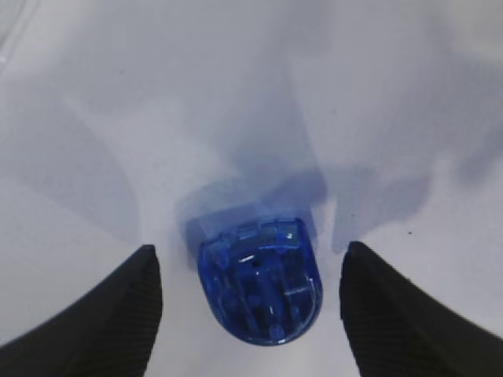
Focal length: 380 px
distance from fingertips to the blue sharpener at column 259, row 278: 0.3 in
